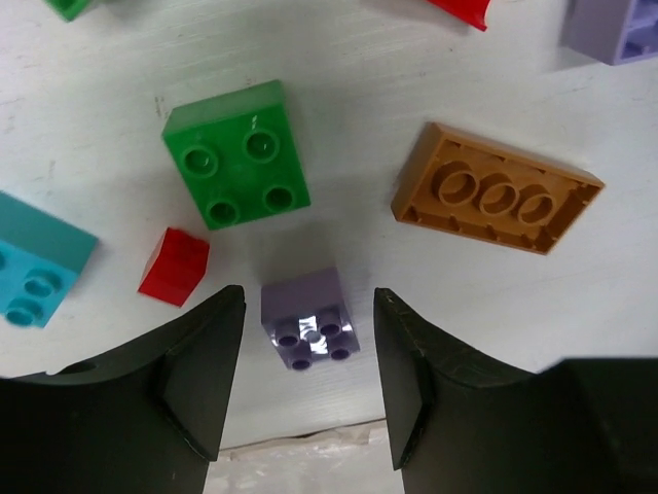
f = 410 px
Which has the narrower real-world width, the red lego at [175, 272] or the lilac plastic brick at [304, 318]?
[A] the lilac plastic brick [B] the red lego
[B]
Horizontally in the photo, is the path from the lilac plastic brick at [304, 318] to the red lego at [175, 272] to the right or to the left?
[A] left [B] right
[A]
